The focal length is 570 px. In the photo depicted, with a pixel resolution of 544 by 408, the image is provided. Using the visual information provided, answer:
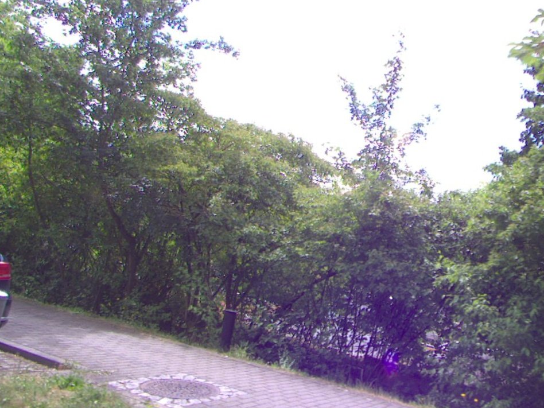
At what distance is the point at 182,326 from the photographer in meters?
12.9

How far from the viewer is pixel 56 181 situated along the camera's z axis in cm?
1253

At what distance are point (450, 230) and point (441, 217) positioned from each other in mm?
540

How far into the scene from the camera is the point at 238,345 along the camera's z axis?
9.97 meters

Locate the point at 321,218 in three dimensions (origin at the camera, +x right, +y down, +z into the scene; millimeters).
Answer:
(794, 215, 8980)

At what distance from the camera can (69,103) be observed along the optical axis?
10837mm

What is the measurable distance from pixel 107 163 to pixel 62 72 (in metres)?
1.95

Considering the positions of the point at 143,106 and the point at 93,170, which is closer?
the point at 143,106

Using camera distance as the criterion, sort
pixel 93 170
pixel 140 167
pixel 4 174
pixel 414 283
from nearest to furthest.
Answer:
pixel 414 283 < pixel 140 167 < pixel 93 170 < pixel 4 174

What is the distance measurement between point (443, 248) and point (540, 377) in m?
2.44

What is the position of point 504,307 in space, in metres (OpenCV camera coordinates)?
(2.78, 1.18, 6.37)

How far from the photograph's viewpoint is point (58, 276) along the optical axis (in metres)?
13.4

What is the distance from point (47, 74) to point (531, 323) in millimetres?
8371

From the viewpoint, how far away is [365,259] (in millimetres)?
7981

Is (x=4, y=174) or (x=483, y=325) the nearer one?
(x=483, y=325)

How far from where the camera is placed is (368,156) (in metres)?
9.14

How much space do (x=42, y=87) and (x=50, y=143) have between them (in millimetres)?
874

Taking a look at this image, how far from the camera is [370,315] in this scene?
9.45m

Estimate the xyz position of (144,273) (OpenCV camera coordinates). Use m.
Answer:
(-2.56, 1.41, 12.26)

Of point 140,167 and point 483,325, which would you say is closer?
point 483,325

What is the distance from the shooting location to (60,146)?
40.0ft

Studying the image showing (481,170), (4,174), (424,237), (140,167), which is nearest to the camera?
(481,170)

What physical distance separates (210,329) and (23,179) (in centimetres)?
594
